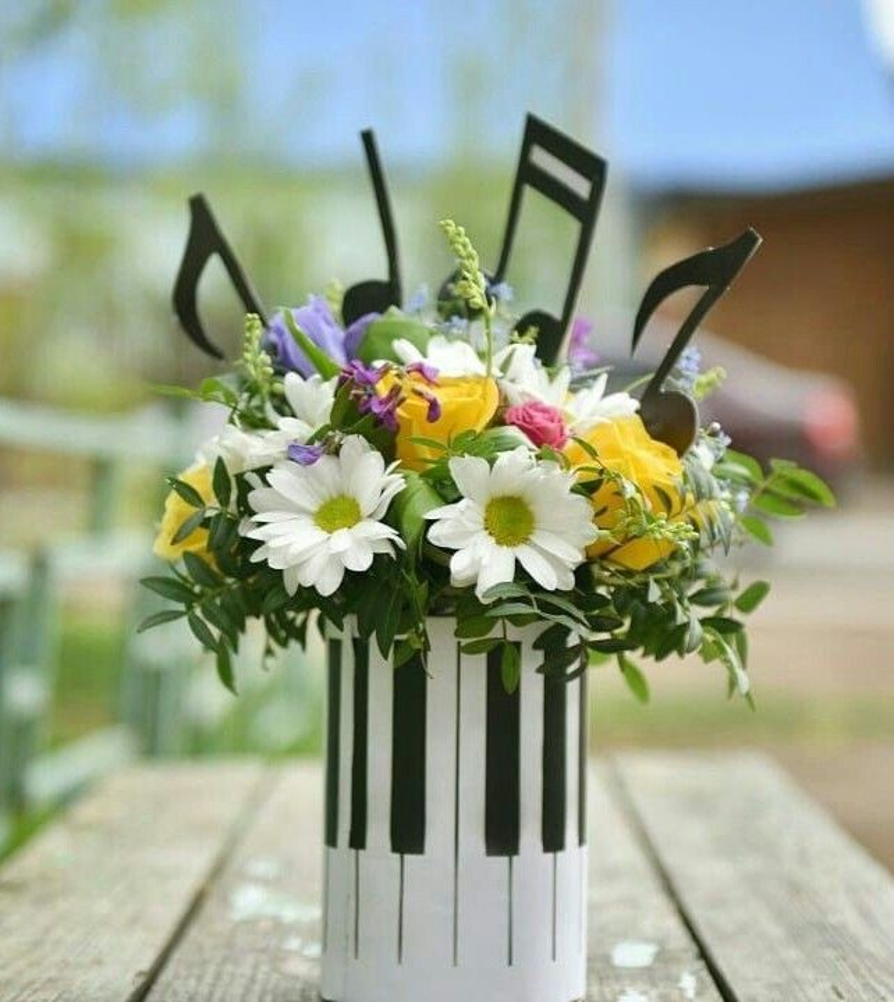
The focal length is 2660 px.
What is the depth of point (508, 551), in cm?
103.4
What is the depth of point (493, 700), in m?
1.10
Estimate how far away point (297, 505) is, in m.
1.05
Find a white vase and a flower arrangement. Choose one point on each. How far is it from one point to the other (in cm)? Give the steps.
White vase: pixel (453, 827), depth ≈ 109.7 cm
Flower arrangement: pixel (460, 494), depth ≈ 105.4 cm
Offset in the image plane ≈ 13.7 cm
Depth offset = 109.7 - 105.4 = 4.3 cm
Total distance = √(offset in the image plane² + depth offset²) = √(13.7² + 4.3²) = 14.4 cm
